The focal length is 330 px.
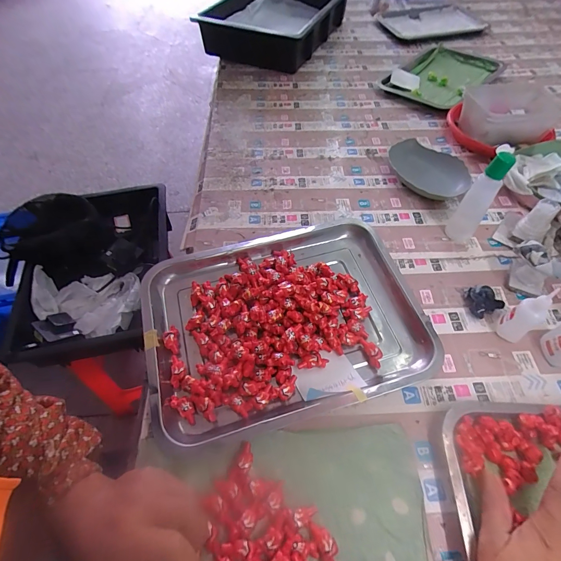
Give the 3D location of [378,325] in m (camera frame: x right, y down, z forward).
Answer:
(0.132, 0.060, 0.437)

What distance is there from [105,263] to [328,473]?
68.2cm

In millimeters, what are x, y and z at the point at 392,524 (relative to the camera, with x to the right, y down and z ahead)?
(111, 242, 324)

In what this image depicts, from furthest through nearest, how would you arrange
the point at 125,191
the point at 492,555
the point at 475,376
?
the point at 125,191 → the point at 475,376 → the point at 492,555

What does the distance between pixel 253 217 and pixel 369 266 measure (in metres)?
0.210

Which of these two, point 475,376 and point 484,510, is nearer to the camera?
point 484,510

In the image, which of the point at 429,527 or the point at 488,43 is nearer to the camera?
the point at 429,527

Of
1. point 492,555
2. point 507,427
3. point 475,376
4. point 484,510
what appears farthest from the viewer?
point 475,376

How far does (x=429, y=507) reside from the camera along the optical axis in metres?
0.332

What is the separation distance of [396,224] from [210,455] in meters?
0.433

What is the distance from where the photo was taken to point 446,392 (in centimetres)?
39.4

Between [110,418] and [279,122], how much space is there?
100.9cm

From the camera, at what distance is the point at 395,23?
0.987 meters

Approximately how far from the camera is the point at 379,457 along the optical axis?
0.353 m

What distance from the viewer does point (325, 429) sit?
37.1 cm

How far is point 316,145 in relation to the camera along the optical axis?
0.670 m

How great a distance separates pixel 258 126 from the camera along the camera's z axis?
71.2 cm

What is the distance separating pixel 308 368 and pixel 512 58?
1032 mm

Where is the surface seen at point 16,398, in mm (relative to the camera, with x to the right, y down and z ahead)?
(-298, 133, 367)

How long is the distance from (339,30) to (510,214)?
821 millimetres

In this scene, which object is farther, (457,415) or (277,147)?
(277,147)

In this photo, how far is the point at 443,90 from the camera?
0.780 meters

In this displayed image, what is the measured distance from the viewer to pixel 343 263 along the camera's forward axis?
48.6cm
